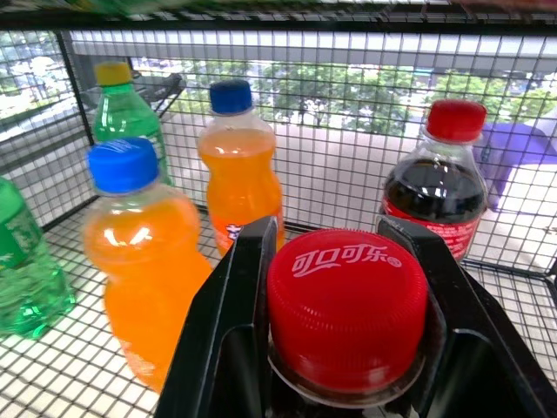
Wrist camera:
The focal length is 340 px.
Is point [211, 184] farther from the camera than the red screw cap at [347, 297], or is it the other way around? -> Point [211, 184].
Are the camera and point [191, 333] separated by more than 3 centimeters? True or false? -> True.
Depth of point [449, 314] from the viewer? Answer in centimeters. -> 6.1 centimeters.
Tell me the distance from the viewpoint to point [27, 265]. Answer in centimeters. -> 25.9 centimeters.
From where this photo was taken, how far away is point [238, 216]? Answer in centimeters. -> 26.0 centimeters.
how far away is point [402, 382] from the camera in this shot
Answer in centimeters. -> 6.3 centimeters.
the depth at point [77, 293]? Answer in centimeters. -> 31.2 centimeters.
